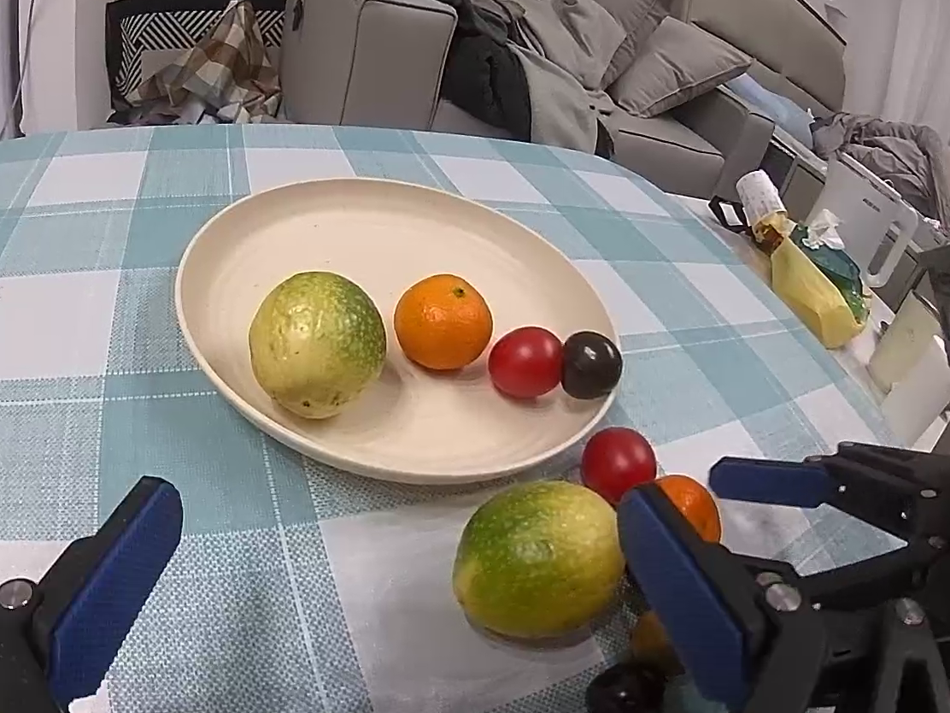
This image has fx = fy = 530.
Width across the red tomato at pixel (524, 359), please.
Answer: 30 mm
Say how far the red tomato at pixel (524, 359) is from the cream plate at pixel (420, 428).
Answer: 49 mm
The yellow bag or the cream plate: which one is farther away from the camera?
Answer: The yellow bag
